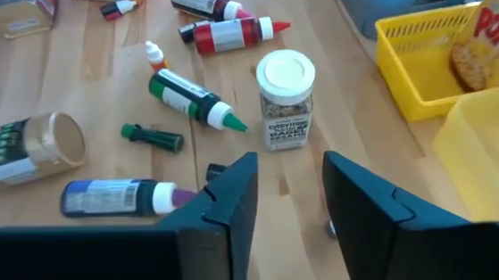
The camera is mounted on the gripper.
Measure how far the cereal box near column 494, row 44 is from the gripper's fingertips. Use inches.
11.0
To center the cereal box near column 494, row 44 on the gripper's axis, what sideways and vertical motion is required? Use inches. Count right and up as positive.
8.1, 1.0
